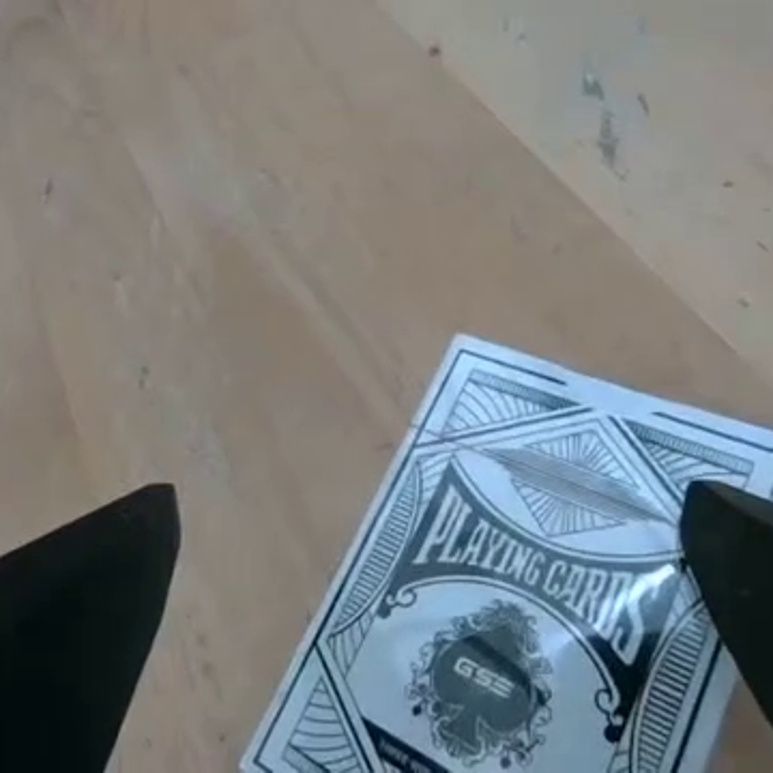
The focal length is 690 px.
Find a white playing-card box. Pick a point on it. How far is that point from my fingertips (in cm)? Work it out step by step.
Where the fingertips would meet: at (429, 506), depth: about 10.9 cm
White playing-card box: at (533, 580), depth: about 13.0 cm
Forward = object depth - fingertip depth = 13.0 - 10.9 = 2.1 cm
Right of the fingertips: about 2.2 cm
Down from the fingertips: about 1.8 cm
Straight-line distance = sqrt(forward^2 + right^2 + down^2) = sqrt(2.1^2 + 2.2^2 + 1.8^2) = 3.5 cm
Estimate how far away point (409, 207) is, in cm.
17.9
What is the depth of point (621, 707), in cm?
11.8
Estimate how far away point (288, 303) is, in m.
0.18
